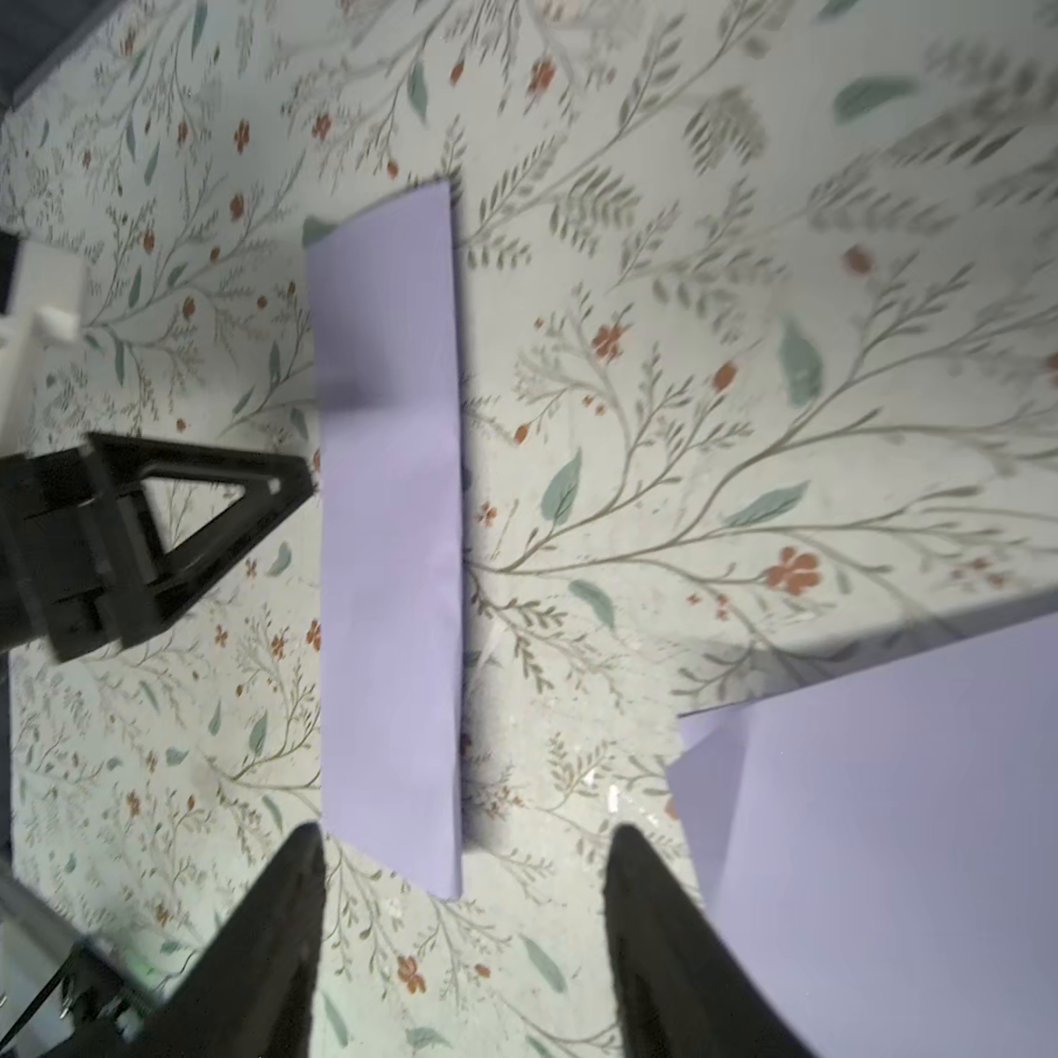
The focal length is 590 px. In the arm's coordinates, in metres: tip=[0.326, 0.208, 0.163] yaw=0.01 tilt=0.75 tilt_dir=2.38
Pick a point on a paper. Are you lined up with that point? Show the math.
Paper: pixel (382, 270)
Where the gripper would land, going straight down: (704, 678)
Gap right in the image ≈ -0.156 m
Gap up in the image ≈ 0.180 m
Image right, in the arm's axes = (cos(yaw), sin(yaw)) = (cos(0.01), sin(0.01)) = (1.000, 0.010)
Image up, in the arm's axes = (-sin(yaw), cos(yaw)) = (-0.010, 1.000)
Move = gap right × image right + gap up × image up = -0.156 × (1.000, 0.010) + 0.180 × (-0.010, 1.000) = (-0.158, 0.178) m
Goal = tip + move = (0.326, 0.208) + (-0.158, 0.178) = (0.168, 0.386) m
Length of the move = √((-0.158)² + 0.178²) = 0.238 m
Lined up (within 0.02 m)? 0.238 ≥ 0.02, so no
